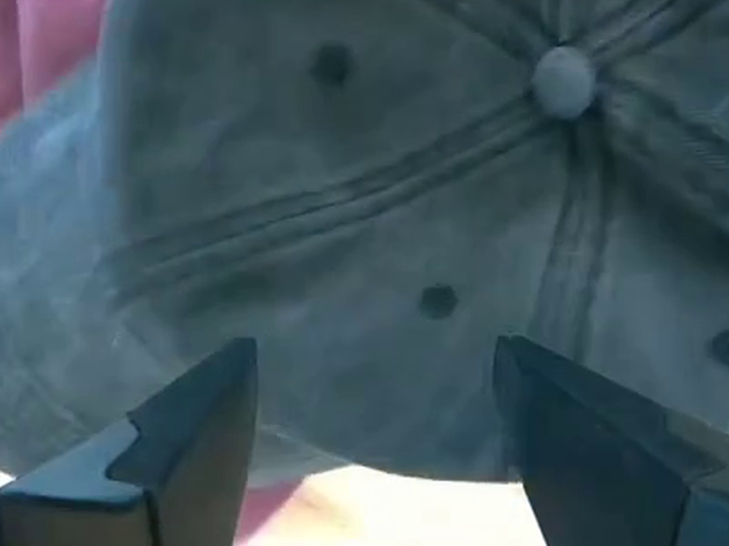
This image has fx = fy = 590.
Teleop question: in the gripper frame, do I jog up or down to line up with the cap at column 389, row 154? up
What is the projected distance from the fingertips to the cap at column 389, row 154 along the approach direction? 0.4 inches
